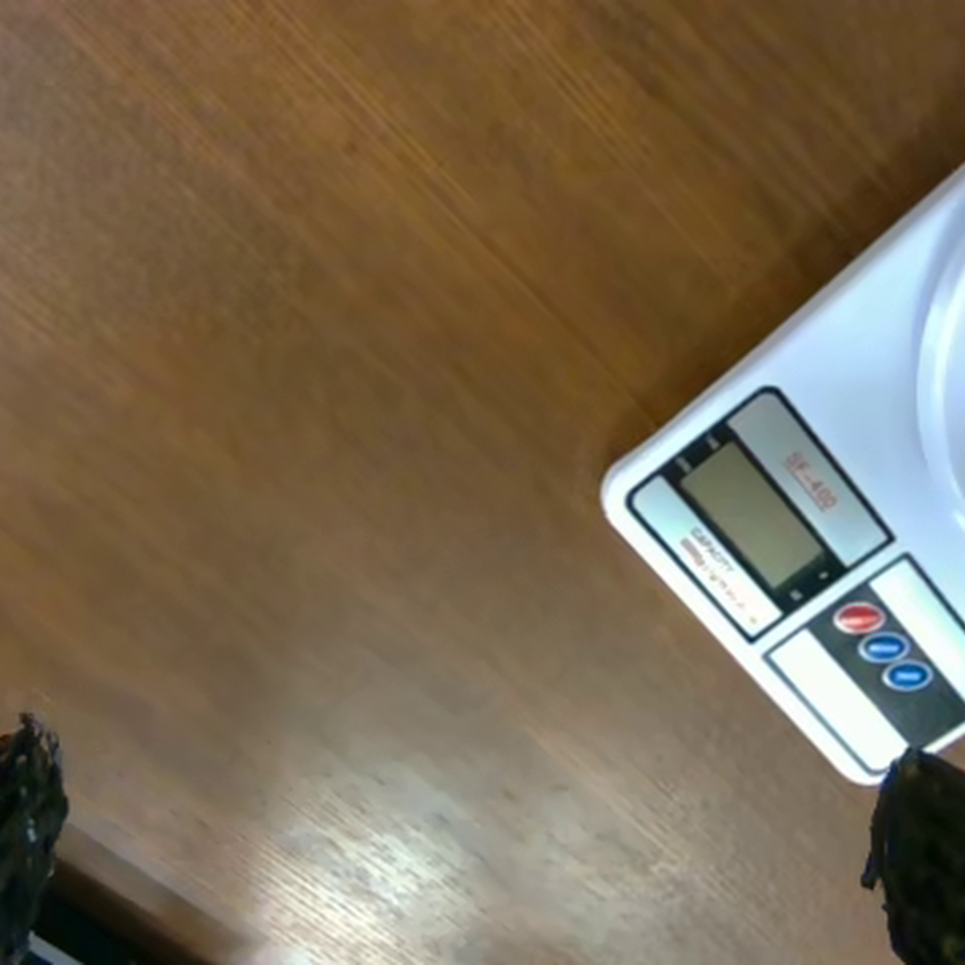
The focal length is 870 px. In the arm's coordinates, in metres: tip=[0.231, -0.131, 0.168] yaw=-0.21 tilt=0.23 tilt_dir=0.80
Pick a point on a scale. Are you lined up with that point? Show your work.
Scale: pixel (837, 505)
Spot straight below the gripper: (409, 443)
Offset right in the image ≈ 0.129 m
Offset up in the image ≈ -0.016 m
Image right, in the arm's axes = (cos(yaw), sin(yaw)) = (cos(-0.21), sin(-0.21)) = (0.978, -0.208)
Image up, in the arm's axes = (-sin(yaw), cos(yaw)) = (0.208, 0.978)
Move = offset right × image right + offset up × image up = 0.129 × (0.978, -0.208) + (-0.016) × (0.208, 0.978) = (0.123, -0.042) m
New position = tip + move = (0.231, -0.131) + (0.123, -0.042) = (0.354, -0.173) m
Length of the move = √(0.123² + (-0.042)²) = 0.130 m
Lined up (within 0.02 m)? 0.130 ≥ 0.02, so no
